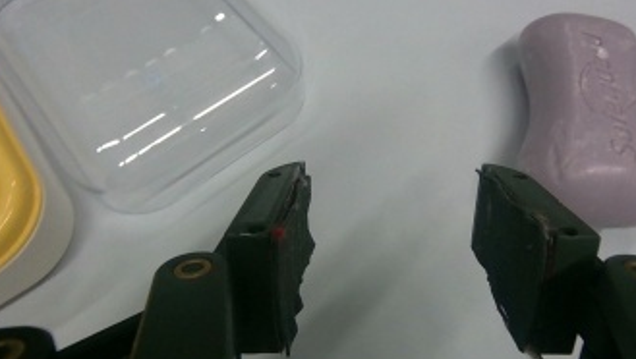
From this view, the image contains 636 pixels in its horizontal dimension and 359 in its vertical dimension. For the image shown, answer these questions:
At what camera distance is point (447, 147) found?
0.561 feet

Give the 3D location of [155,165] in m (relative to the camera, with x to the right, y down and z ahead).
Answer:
(-0.063, -0.006, 0.169)

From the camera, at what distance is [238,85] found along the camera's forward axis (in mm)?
184

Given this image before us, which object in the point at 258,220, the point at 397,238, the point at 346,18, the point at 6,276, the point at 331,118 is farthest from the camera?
the point at 346,18

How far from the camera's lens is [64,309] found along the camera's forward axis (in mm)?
147

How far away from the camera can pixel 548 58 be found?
0.517 feet

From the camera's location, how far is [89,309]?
0.147 meters

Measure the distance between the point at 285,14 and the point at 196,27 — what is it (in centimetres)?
4.1

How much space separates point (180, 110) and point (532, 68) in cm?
14.5

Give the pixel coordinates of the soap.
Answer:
[588, 116]

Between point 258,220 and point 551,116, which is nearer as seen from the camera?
point 258,220

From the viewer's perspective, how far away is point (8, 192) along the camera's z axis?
0.413ft

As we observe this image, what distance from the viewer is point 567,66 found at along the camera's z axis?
152 mm

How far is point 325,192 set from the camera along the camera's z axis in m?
0.164

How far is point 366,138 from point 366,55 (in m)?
0.043

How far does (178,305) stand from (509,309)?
0.204 feet

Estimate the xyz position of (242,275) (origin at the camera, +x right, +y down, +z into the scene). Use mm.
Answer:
(-13, 17, 76)

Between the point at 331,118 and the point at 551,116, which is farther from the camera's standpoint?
the point at 331,118
